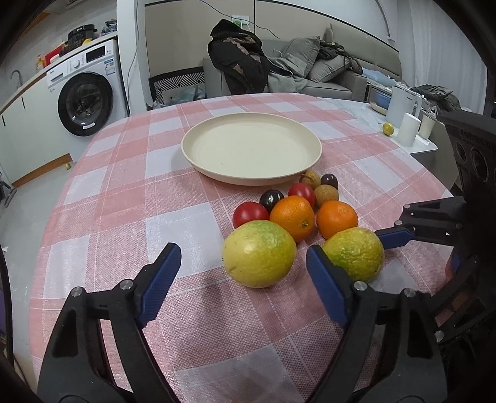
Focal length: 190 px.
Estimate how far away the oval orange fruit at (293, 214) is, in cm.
15.6
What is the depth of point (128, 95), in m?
1.019
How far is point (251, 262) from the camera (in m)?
0.109
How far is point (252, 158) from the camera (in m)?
0.258
